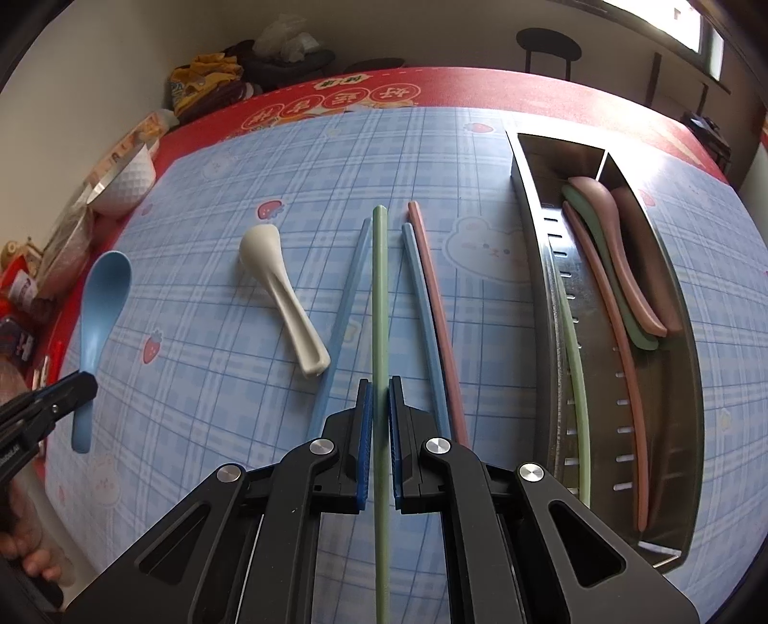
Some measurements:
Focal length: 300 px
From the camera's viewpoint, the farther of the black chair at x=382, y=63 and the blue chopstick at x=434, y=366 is the black chair.
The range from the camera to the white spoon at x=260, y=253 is 188 mm.
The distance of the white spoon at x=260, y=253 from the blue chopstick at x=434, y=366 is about 135 mm.
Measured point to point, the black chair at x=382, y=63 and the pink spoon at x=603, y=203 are 1060 mm apart.
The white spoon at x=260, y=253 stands 19 mm high.
